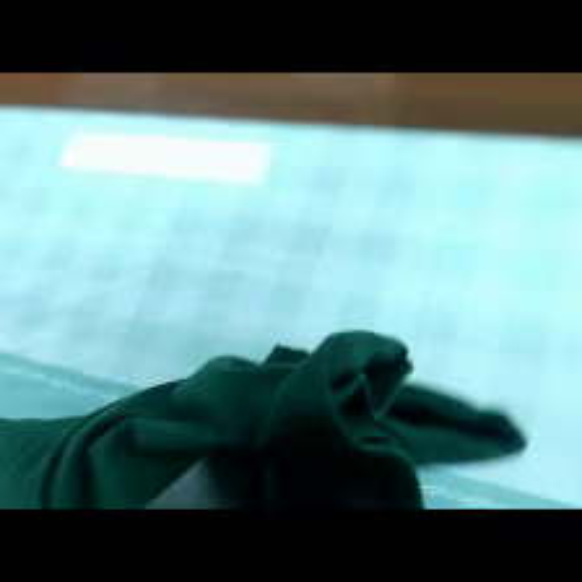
The scene depth at the surface at <450, 164> is 659 mm.
The distance between the lens and the surface at <536, 237> is 597 mm.
Of the surface at <557, 287> and the surface at <339, 92>, the one sitting further away is the surface at <339, 92>.
Judging by eye, the surface at <494, 468> is 518 mm from the camera.
